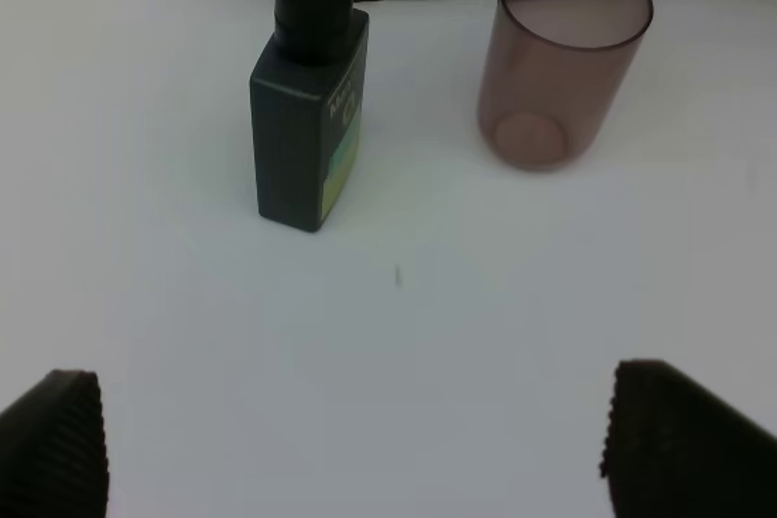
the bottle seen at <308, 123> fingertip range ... 9.2 inches
